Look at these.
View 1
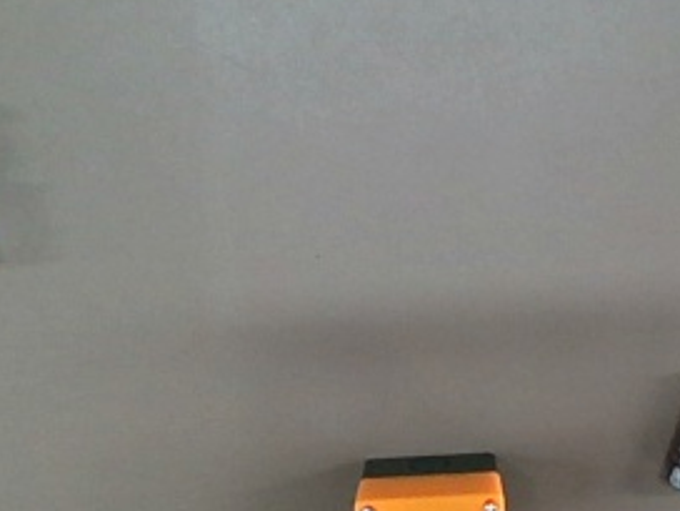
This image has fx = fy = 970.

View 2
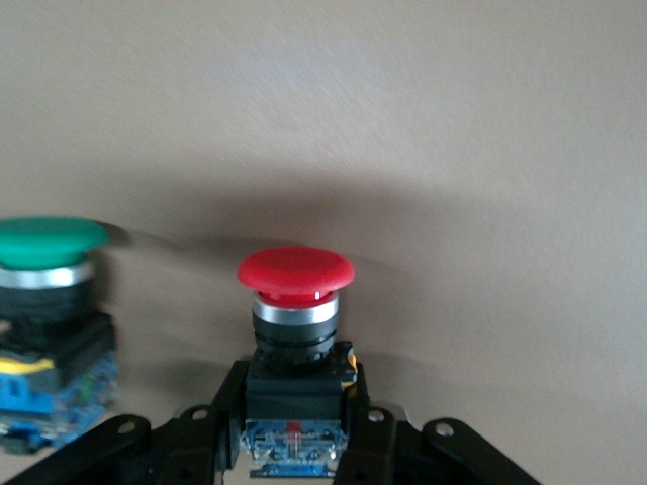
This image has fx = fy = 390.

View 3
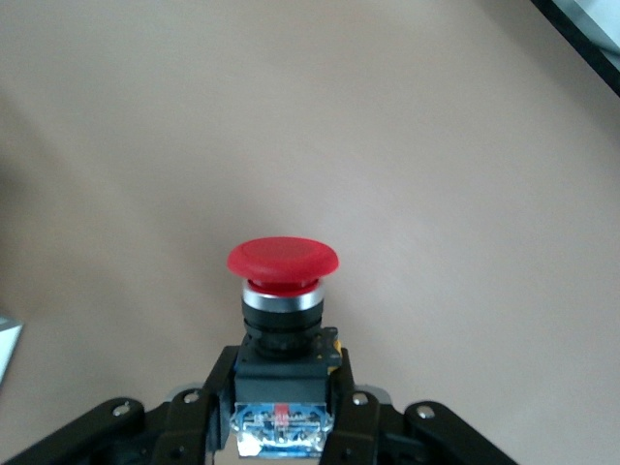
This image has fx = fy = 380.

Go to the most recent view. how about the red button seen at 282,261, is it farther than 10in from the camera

no

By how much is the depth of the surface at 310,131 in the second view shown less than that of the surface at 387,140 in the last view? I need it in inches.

9in

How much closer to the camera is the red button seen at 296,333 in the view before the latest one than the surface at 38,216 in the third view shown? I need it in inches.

10in

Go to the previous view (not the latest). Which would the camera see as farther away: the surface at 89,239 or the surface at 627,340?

the surface at 627,340

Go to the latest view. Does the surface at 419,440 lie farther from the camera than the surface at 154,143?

no

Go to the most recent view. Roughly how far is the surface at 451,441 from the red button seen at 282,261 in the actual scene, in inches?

~3in

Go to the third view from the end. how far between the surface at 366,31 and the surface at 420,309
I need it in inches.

~6in

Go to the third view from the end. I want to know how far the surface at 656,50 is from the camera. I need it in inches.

~19in

